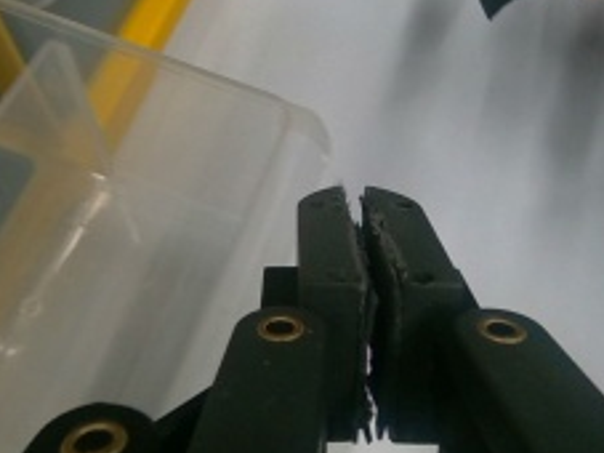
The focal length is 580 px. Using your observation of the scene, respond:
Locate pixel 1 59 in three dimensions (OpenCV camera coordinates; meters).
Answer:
(-0.096, -0.053, 0.180)

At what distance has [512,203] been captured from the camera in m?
0.259

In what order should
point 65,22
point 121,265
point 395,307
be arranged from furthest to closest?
point 121,265, point 65,22, point 395,307

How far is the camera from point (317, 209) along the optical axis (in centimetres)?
10.0

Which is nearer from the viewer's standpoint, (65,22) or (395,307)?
(395,307)

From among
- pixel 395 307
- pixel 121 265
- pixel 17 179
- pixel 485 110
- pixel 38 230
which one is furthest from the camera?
pixel 485 110

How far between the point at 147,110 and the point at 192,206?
74 mm

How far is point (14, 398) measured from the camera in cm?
20.8

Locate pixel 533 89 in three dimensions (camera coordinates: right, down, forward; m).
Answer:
(0.116, -0.069, 0.286)

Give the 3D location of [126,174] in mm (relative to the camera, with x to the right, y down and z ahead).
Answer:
(-75, -22, 244)

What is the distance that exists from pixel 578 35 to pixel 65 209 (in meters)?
0.271

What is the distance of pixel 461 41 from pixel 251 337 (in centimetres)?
26.7

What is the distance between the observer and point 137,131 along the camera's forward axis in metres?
0.196

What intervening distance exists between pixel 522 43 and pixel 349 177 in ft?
0.416

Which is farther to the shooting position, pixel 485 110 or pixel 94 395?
pixel 485 110

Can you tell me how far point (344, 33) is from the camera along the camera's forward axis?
29.3cm

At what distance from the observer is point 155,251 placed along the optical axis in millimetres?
236

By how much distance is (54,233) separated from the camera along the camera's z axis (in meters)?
0.220

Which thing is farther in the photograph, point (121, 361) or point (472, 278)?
point (472, 278)

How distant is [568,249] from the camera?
0.826 feet

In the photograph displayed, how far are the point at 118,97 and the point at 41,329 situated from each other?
9.9 cm

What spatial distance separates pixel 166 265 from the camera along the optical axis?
234mm

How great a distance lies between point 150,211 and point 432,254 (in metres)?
0.180
